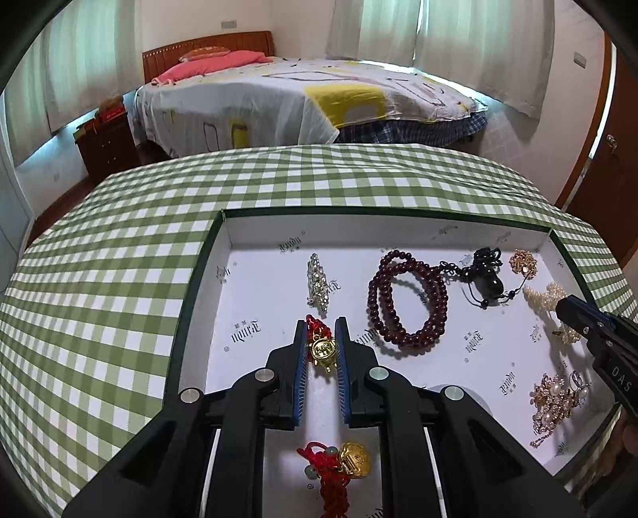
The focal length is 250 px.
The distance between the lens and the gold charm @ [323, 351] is 4.9 inches.
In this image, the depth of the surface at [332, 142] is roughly 14.8 inches.
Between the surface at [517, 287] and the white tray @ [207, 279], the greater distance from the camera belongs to the surface at [517, 287].
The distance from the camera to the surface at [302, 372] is 3.2 inches.
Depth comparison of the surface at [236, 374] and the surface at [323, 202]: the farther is the surface at [323, 202].
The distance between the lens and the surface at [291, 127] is 15.3 inches.
